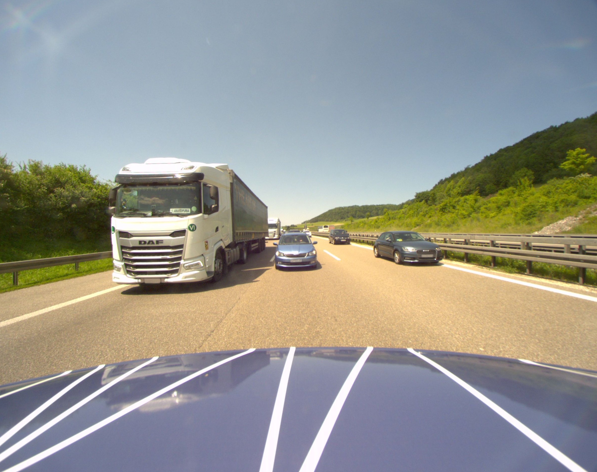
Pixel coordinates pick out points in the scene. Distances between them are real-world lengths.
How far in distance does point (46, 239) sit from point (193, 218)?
40.9ft

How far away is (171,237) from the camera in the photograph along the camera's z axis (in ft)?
18.3

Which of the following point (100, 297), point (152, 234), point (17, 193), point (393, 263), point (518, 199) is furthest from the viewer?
point (518, 199)

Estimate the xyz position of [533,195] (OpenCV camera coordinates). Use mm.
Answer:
(38036, -6647, 38221)

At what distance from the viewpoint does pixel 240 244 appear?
999 cm

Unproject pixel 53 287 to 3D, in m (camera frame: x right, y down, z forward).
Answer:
(-8.15, 1.71, 7.39)

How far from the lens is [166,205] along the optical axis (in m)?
7.15

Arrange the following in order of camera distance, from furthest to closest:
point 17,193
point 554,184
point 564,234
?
point 554,184 → point 564,234 → point 17,193

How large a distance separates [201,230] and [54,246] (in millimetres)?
12142

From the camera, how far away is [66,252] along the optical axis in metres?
12.0

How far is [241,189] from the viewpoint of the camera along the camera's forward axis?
10.8 m

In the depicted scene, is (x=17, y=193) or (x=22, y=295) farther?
(x=17, y=193)

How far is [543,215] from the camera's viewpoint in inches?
1220

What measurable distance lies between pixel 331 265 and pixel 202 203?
21.0 feet

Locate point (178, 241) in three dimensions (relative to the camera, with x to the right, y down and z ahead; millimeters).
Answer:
(-3023, 132, 5634)

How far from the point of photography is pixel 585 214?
27.0 metres

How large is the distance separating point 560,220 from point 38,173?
49.4m

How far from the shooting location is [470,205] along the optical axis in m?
48.7

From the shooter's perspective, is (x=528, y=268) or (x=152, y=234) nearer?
(x=152, y=234)

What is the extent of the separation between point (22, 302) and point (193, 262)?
15.1 feet

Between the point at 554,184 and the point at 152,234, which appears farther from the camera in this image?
the point at 554,184

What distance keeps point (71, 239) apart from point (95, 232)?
5.08 feet

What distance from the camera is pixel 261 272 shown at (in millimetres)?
9317
